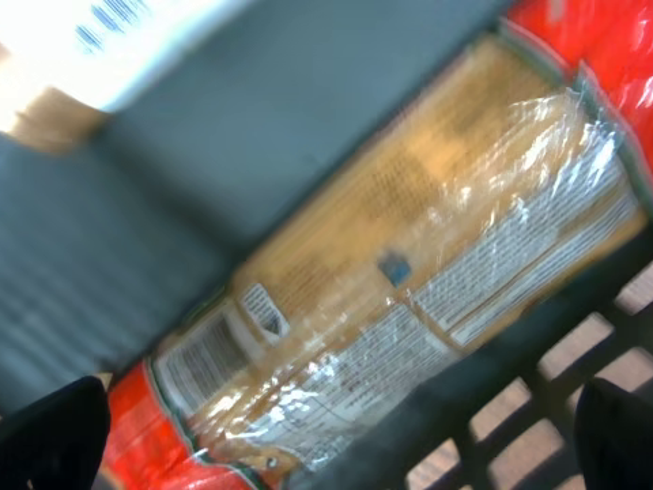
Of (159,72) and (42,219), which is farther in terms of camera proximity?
(42,219)

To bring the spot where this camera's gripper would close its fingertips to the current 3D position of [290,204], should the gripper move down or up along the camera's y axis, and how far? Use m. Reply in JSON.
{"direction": "up", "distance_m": 0.050}

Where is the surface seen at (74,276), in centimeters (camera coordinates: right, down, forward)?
(-11.5, 1.5, 20.2)

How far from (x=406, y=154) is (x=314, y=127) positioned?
0.137ft

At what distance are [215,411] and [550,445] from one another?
0.122 meters

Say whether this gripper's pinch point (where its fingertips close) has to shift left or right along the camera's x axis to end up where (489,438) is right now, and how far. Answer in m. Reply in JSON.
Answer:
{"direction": "right", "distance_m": 0.060}

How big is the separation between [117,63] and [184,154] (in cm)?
4.2

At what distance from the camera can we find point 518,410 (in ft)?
0.522

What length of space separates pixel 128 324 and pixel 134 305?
10 mm

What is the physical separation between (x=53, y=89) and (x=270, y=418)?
0.453 feet

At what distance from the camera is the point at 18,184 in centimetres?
19.2

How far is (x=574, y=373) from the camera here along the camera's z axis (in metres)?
0.150

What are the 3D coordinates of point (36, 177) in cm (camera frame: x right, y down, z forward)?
(-12.5, -2.9, 19.1)

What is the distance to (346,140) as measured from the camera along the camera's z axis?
0.572ft

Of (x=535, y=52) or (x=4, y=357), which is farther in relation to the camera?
(x=4, y=357)

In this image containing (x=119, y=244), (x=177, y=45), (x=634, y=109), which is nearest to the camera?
(x=634, y=109)

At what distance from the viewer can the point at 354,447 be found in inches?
7.53

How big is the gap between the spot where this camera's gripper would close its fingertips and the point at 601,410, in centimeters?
5.2

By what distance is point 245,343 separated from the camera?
17.1 centimetres

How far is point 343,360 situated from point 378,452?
0.060 metres

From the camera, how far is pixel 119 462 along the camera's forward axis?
0.187 m

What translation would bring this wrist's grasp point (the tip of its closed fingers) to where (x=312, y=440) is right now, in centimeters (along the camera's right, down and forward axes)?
(-0.7, 4.3, 7.9)

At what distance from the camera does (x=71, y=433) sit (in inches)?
3.25

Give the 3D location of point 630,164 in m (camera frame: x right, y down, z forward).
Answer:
(0.098, -0.026, 0.140)

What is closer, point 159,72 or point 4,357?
point 159,72

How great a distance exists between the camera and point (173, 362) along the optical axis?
7.15 inches

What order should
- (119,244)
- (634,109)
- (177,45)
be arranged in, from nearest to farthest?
(634,109), (177,45), (119,244)
